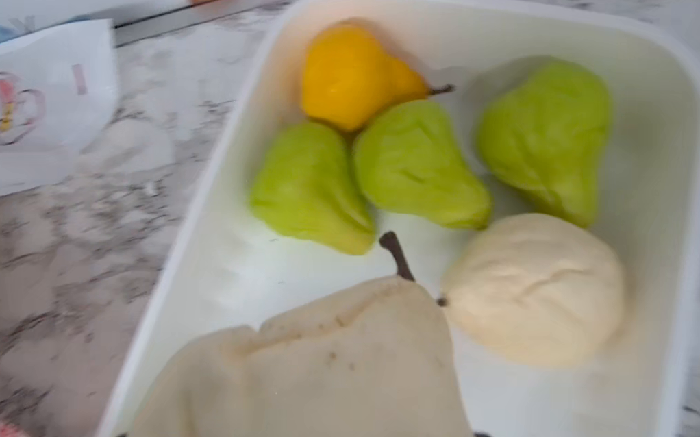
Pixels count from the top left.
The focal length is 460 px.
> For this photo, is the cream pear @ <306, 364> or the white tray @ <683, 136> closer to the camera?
The cream pear
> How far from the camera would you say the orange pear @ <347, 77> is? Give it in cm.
~28.6cm
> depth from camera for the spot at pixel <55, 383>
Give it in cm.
~32.3cm
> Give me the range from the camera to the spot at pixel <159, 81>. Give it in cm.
~38.8cm
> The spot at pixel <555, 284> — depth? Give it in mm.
~236mm
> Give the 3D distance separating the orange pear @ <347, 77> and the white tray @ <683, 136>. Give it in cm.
~17.7cm
